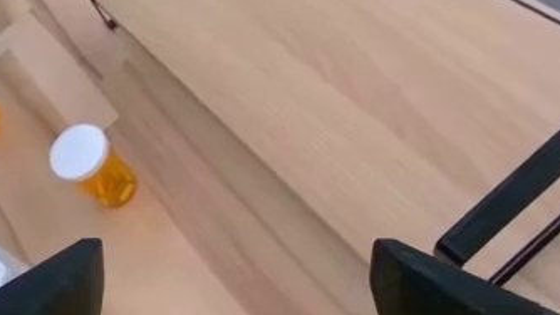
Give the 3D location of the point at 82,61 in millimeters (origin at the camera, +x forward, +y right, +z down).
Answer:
(512, -193, -95)

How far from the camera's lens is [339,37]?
40.9cm

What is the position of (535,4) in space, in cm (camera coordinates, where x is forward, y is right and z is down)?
(41.2, 17.4, -10.6)

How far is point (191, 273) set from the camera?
15.41 inches

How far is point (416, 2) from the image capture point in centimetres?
41.0

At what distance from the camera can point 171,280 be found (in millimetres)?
391

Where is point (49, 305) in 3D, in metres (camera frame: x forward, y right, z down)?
(0.071, -0.032, 0.021)

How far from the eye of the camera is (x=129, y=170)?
433mm

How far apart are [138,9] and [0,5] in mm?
228

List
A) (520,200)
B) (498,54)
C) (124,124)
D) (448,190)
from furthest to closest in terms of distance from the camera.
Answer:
(124,124)
(498,54)
(448,190)
(520,200)

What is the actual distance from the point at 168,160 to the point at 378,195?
17.9 cm

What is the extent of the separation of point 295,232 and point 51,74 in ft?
0.976

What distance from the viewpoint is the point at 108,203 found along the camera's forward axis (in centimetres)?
42.1

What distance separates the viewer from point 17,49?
53.9 centimetres

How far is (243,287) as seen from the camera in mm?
381

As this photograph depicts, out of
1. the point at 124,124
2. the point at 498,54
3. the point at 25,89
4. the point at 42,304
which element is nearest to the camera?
the point at 42,304

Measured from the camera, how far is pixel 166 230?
16.16 inches

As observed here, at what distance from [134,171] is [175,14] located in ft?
0.448

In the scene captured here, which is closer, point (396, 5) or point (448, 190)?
point (448, 190)

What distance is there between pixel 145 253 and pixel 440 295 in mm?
347

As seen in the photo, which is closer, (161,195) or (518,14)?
(518,14)

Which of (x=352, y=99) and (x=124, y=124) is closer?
(x=352, y=99)

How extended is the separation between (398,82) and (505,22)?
0.261 ft
